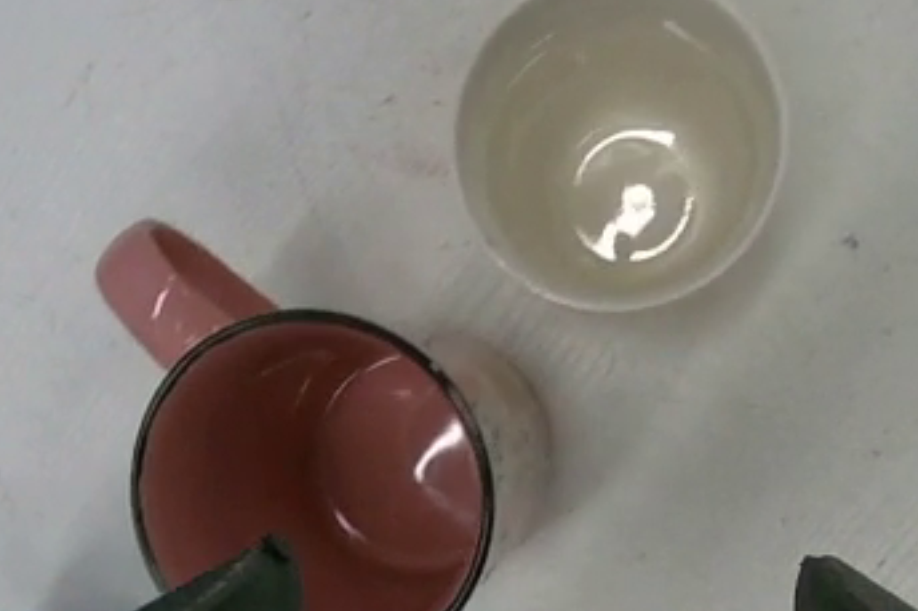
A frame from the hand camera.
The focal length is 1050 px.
If the robot collected items in top-down order as shown in the photo, which of the cream mug at (679,169) or the handle at (169,289) would be collected later? the handle
If a box is put right beside the cream mug at (679,169) on its left-hand side in the picture, is it horizontally closer to the pink mug at (305,428) than the cream mug at (679,169) is? yes
Which direction word would guide someone correctly about where the pink mug at (305,428) is relative to the cream mug at (679,169), left or right? left
To get the handle at (169,289) more centred, should the arm rotate the camera a bit right? no
If the gripper ignored the item closer to the image's bottom edge, which of the pink mug at (305,428) or the cream mug at (679,169) would it pick? the cream mug
Which way should the camera pan to bring the handle at (169,289) to the middle of the frame: left or right? left
